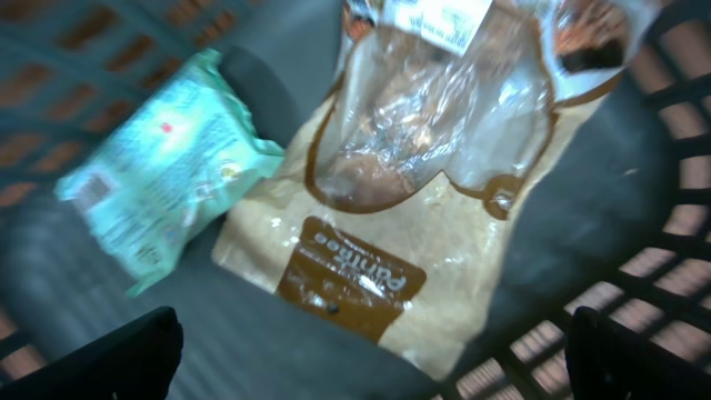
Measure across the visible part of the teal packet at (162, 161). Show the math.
True size ≈ 6.7 cm
Edges: (126, 122), (214, 217)
Size in the image = √((214 - 126)² + (217 - 122)²) = 129 px
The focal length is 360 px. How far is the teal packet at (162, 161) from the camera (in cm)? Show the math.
Depth = focal length × true size / size in the image = 360 × 6.7 / 129 = 18.7 cm
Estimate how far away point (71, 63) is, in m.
0.150
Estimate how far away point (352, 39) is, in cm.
20.0
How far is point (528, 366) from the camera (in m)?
0.178
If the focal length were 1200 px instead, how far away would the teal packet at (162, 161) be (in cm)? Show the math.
Depth = focal length × true size / size in the image = 1200 × 6.7 / 129 = 62.3 cm
